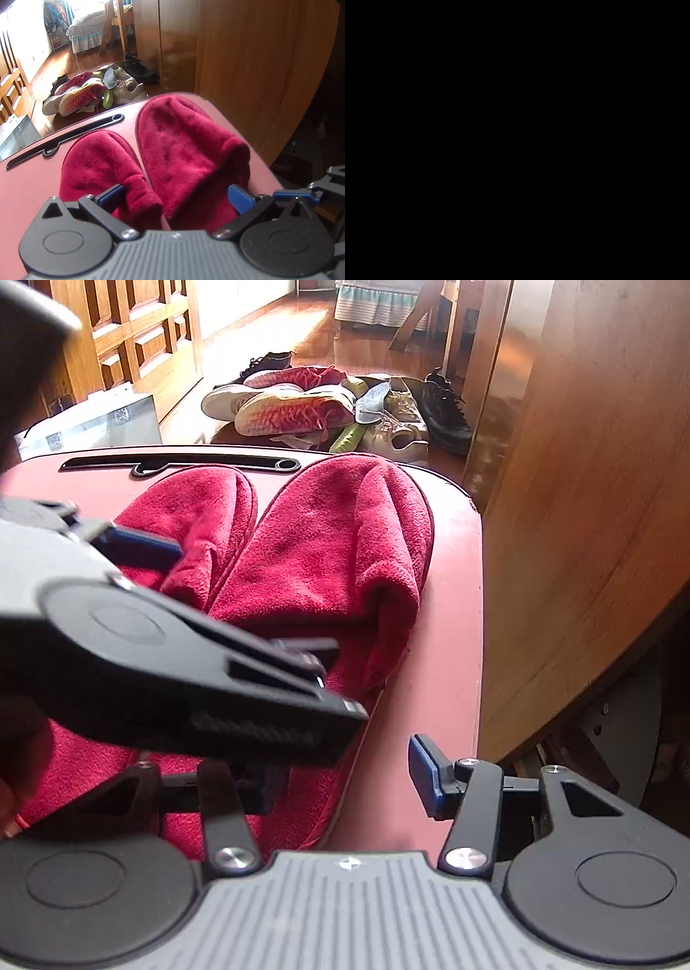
(1) How far apart, point to point, are the surface at (106, 205) and the surface at (193, 138) (mm)? Format: JSON
Solution: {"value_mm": 111}
(2) Give me the depth of the red slippers seen at (173, 155). (Unit: mm) Format: JSON
Solution: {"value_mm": 168}
(3) What depth would a depth sensor at the camera report for the surface at (160, 75) (mm)? Format: JSON
Solution: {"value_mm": 590}
(4) The surface at (166, 81) from the red slippers seen at (173, 155), distance (mm)? Format: JSON
Solution: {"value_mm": 475}
(5) Camera-wise, the surface at (166, 81) or the surface at (106, 205), which is closer? Format: JSON
Solution: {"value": "surface at (106, 205)"}
(6) Which is at less depth: the surface at (193, 138) or the surface at (308, 208)? Format: JSON
Solution: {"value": "surface at (308, 208)"}
